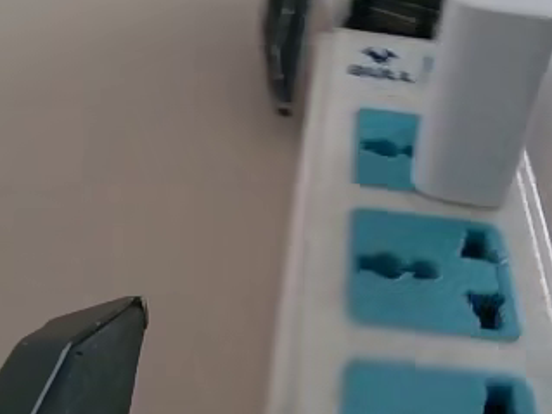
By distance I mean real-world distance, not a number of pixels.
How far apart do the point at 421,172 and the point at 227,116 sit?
10.6 centimetres

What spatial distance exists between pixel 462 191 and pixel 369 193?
0.019 meters

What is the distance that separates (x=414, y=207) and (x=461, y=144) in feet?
0.052

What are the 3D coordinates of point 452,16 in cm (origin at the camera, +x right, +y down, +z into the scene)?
(3.1, -3.4, 12.3)

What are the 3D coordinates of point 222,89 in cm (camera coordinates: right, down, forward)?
(-1.9, -4.1, 24.6)

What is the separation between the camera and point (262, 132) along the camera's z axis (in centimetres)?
22.9

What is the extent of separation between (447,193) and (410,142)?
0.068ft

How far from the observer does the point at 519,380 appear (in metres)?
0.109

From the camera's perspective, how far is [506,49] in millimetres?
122

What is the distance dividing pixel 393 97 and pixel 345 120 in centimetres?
1.6

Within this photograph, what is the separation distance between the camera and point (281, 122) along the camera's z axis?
233mm

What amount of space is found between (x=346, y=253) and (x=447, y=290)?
20 millimetres

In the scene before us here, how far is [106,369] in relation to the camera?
8.6 cm

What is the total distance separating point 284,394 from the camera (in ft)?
0.351

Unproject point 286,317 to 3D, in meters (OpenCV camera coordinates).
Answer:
(0.002, 0.019, 0.119)

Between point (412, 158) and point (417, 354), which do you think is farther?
point (412, 158)

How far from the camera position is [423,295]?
12.2 cm

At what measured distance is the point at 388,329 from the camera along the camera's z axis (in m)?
0.115

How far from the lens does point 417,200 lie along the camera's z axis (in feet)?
0.467
